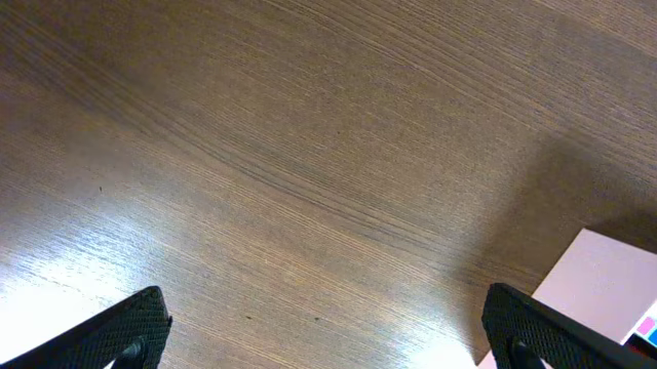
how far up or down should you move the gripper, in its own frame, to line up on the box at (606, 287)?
5.0 in down
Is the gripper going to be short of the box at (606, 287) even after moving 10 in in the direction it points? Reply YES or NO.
NO
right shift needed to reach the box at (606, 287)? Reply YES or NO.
YES
